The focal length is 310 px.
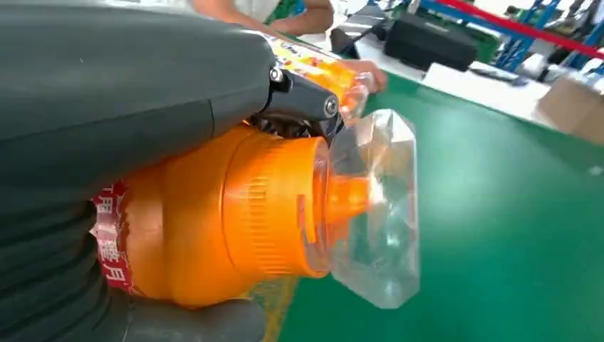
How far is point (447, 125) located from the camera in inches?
17.51

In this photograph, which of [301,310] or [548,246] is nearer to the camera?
[301,310]

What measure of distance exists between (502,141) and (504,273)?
0.250 meters

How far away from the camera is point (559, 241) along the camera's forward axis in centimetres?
30.5

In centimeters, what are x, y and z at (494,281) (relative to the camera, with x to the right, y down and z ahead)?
(15.6, 8.9, 25.5)

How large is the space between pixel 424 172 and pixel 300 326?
0.229 meters

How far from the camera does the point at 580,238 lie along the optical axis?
315mm

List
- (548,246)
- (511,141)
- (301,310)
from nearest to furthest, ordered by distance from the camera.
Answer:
(301,310), (548,246), (511,141)

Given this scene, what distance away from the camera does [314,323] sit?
20.0 centimetres

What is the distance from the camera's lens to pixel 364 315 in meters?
0.212

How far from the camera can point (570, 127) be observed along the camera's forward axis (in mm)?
511

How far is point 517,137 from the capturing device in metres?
0.460

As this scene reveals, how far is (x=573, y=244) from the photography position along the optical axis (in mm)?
305

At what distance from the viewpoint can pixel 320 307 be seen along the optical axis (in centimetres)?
20.9

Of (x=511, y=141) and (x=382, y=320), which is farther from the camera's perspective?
(x=511, y=141)

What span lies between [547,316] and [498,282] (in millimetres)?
39

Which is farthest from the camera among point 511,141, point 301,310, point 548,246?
point 511,141

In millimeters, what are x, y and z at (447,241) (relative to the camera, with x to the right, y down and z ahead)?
(127, 60, 279)

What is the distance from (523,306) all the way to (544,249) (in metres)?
0.084

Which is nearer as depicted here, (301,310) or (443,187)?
(301,310)

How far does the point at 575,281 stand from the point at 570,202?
12.9 cm

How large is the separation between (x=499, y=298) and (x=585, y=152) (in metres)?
0.377

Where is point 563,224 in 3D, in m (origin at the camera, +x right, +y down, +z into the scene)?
(0.272, 0.053, 0.326)
